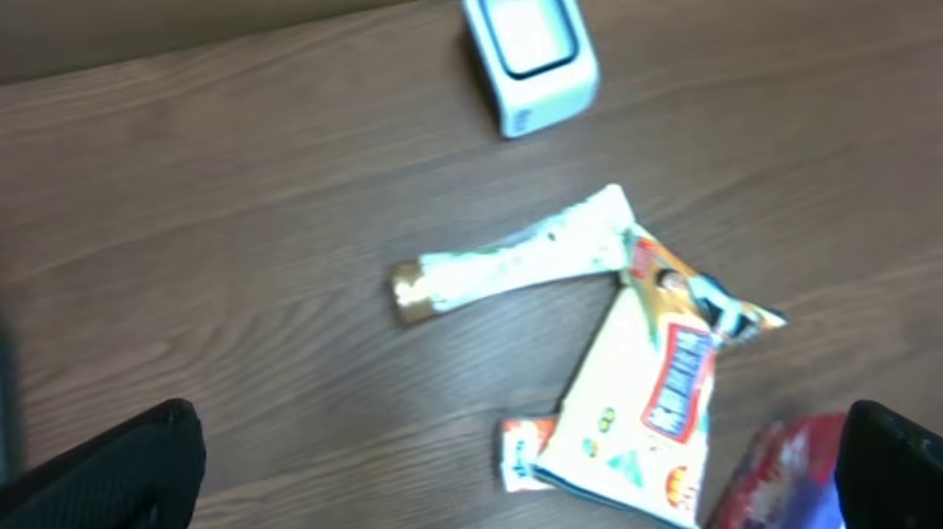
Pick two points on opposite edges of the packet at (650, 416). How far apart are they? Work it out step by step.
Real span ~ 17.5 cm
Opposite edges: (616, 503), (706, 277)
Span in pixels = sqrt((706 - 616)**2 + (503 - 277)**2) = 243 px
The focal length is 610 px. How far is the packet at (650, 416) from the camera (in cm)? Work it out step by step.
Distance from the camera = focal length * real span / span in pixels = 610 * 17.5 / 243 = 43.9 cm
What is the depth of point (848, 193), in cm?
57.9
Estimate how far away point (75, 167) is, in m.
0.508
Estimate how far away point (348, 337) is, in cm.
49.0
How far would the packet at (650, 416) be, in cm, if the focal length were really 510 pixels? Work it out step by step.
Distance from the camera = focal length * real span / span in pixels = 510 * 17.5 / 243 = 36.7 cm
